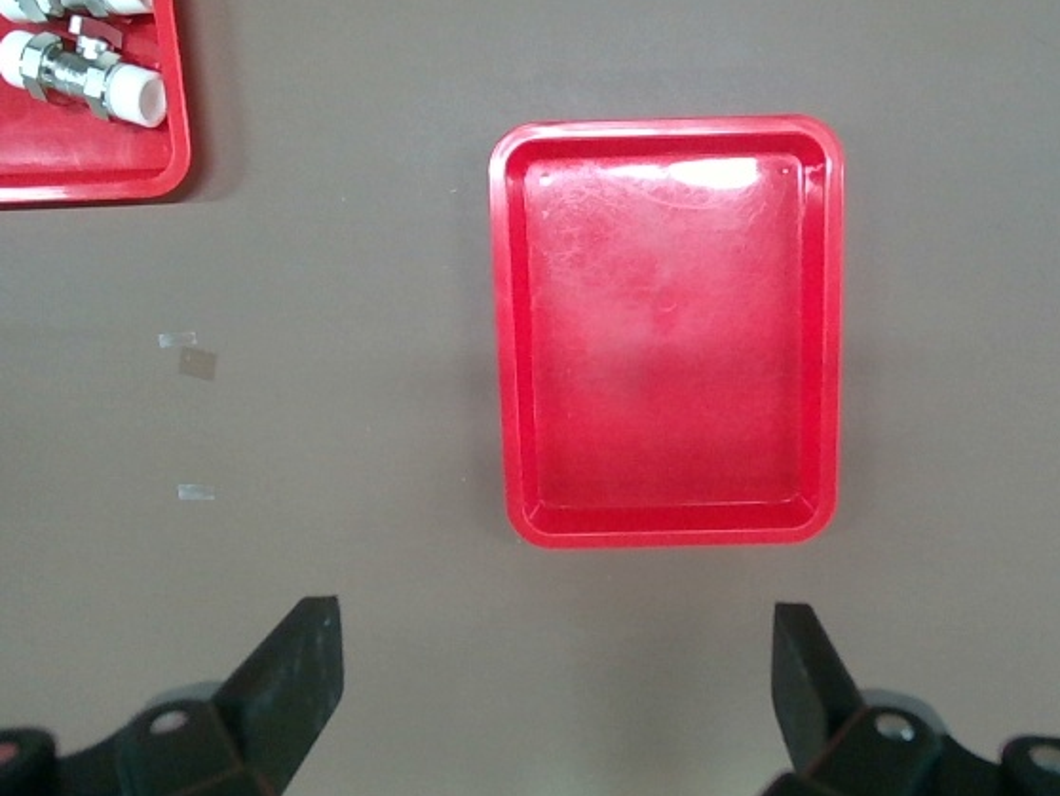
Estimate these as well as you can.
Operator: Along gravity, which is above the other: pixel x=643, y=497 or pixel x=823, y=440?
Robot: pixel x=823, y=440
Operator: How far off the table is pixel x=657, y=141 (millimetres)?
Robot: 18
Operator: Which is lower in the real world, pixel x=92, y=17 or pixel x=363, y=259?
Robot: pixel x=363, y=259
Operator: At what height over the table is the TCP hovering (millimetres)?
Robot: 437
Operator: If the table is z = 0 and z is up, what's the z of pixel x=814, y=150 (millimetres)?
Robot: 20
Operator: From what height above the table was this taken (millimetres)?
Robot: 589
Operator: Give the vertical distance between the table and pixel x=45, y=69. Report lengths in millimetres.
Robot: 48
